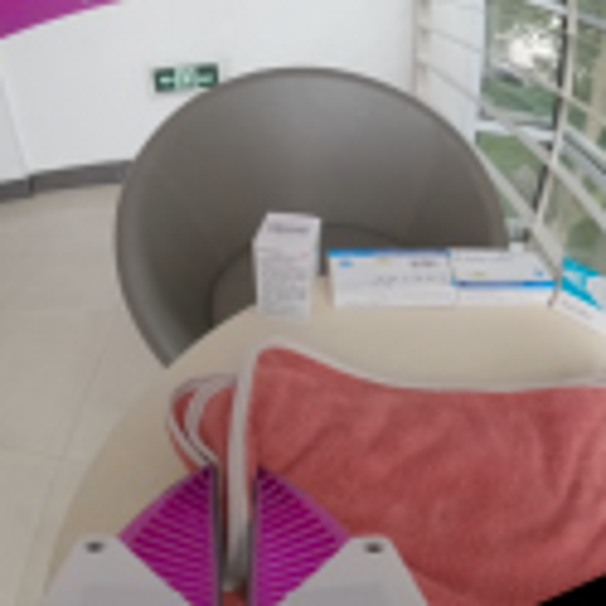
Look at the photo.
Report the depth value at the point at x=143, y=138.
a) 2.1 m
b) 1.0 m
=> a
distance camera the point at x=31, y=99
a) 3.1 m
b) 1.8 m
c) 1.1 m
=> b
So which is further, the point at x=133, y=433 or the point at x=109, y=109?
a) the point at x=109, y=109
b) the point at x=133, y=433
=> a
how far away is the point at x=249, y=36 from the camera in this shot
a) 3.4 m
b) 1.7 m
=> b
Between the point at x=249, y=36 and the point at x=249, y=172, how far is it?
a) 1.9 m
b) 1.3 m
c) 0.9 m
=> b
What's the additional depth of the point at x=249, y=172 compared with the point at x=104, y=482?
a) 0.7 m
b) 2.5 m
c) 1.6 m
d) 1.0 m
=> a
